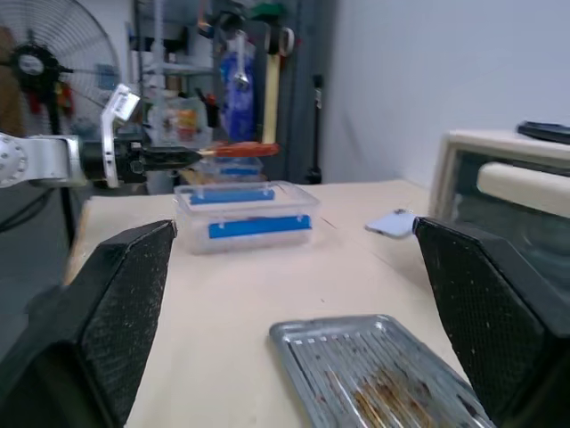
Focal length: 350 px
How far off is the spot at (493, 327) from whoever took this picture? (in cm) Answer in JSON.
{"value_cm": 6.6}

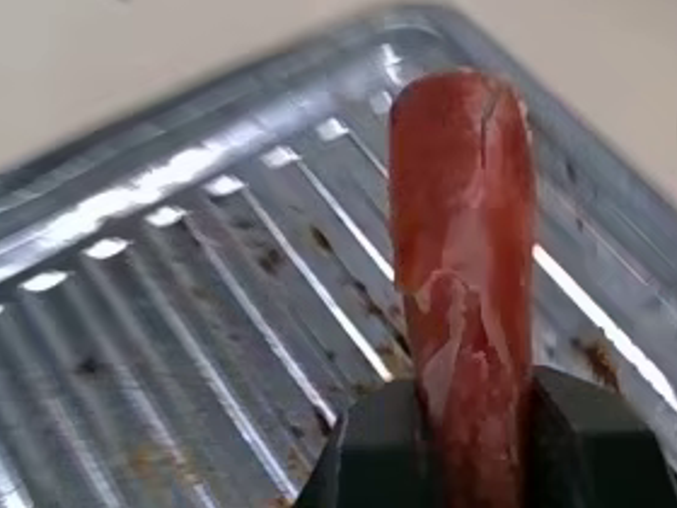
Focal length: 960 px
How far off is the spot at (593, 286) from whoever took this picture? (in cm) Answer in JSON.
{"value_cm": 18.2}

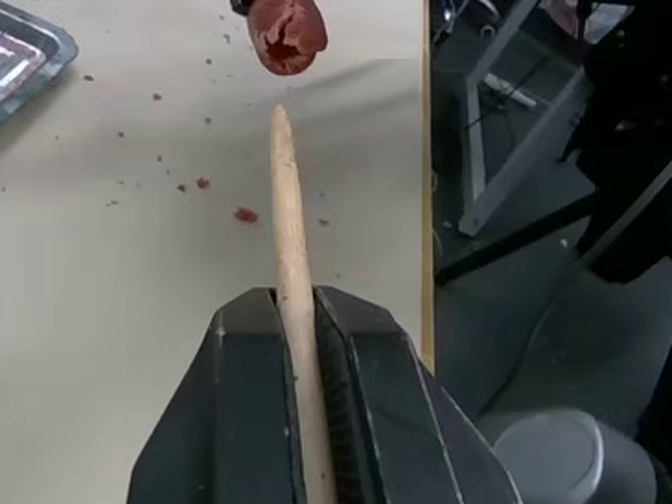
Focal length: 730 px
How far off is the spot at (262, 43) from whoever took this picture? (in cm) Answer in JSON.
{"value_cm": 20.1}

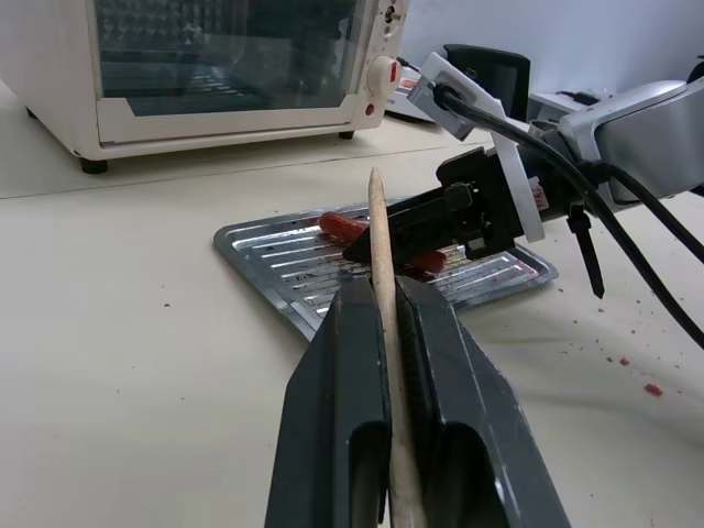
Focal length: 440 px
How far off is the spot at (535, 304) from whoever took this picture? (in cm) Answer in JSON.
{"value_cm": 30.7}

